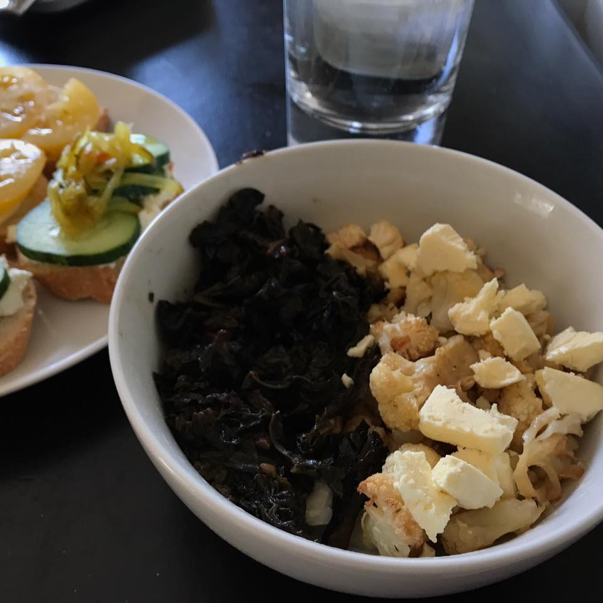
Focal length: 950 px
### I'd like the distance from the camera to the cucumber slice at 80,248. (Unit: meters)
0.353

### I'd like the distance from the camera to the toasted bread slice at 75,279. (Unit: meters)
0.354

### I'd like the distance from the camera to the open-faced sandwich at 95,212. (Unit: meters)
0.358

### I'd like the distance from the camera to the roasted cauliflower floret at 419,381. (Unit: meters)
0.273

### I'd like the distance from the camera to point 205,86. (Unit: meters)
0.445

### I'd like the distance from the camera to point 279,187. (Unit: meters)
0.317

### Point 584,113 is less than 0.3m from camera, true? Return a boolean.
False

